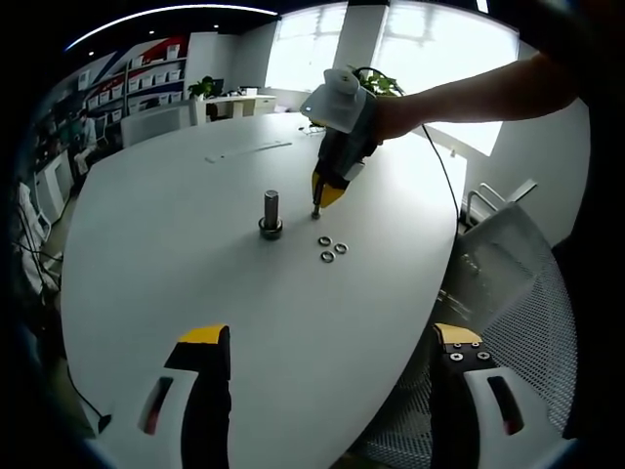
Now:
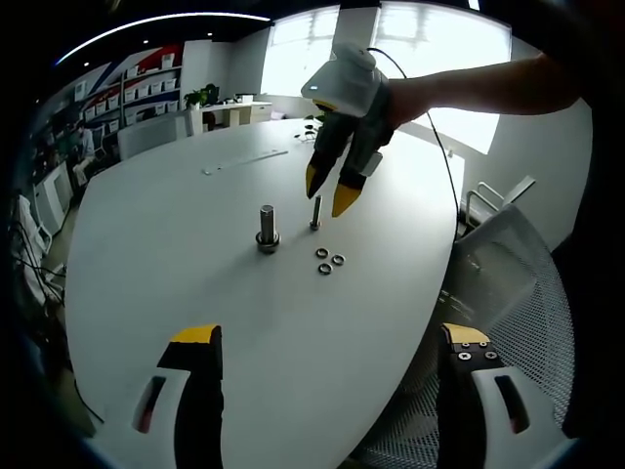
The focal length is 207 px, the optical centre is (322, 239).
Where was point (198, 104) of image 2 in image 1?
[202, 95]
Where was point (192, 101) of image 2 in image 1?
[196, 92]
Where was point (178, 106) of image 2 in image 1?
[181, 96]
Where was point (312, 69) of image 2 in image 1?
[317, 64]
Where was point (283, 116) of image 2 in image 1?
[287, 110]
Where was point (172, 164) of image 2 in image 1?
[175, 152]
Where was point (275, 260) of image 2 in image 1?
[279, 246]
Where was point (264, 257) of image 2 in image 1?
[267, 242]
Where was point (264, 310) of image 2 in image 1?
[265, 295]
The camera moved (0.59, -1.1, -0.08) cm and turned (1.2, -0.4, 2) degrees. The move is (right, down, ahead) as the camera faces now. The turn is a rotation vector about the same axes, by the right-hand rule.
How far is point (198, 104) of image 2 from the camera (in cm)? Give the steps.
Match in image 1: (202, 95)
Lens distortion: too large to triangulate
Depth ≈ 224.9 cm
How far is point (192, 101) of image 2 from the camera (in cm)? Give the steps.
Match in image 1: (196, 92)
Lens distortion: too large to triangulate
Depth ≈ 214.8 cm
